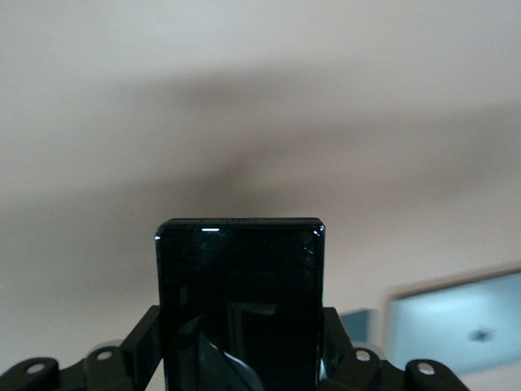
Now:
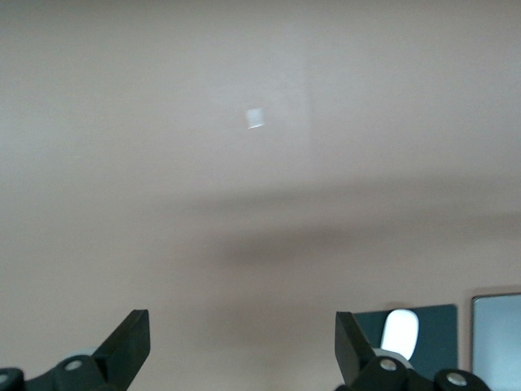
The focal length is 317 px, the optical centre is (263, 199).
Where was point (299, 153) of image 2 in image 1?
[95, 118]
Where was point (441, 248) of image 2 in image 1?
[351, 246]
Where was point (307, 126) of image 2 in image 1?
[96, 62]
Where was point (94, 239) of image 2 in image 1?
out of view
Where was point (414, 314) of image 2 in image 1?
hidden
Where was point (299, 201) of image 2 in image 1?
[116, 202]
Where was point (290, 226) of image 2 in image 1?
[110, 241]
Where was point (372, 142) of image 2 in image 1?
[232, 89]
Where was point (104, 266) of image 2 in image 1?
out of view
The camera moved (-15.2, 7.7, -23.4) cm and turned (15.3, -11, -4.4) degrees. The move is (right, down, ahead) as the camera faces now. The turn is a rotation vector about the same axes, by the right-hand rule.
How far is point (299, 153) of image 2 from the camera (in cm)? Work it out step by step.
In image 1: (95, 118)
Lens distortion: small
Corrected for the turn = (95, 118) rotated by (-15.3, 11, 4.4) degrees = (174, 198)
Disparity in x = 174 - 299 = -125 px
Pixels from centre = 174 - 263 = -89 px
Depth = (focal length * move right - pixels from centre * move ahead) / disparity = (317 * (-15.2) - (-89) * (-23.4)) / (-125) = (-4818.4 - 2082.6) / (-125) = -6901 / (-125) = 55.2 cm
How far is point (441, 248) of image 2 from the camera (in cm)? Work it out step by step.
In image 1: (351, 246)
Lens distortion: small
Corrected for the turn = (351, 246) rotated by (-15.3, 11, 4.4) degrees = (425, 357)
Disparity in y = 357 - 248 = 109 px
Pixels from centre = 357 - 199 = 158 px
Depth = (focal length * move down - pixels from centre * move ahead) / disparity = (317 * 7.7 - 158 * (-23.4)) / 109 = (2440.9 - (-3697.2)) / 109 = 6138.1 / 109 = 56.3 cm
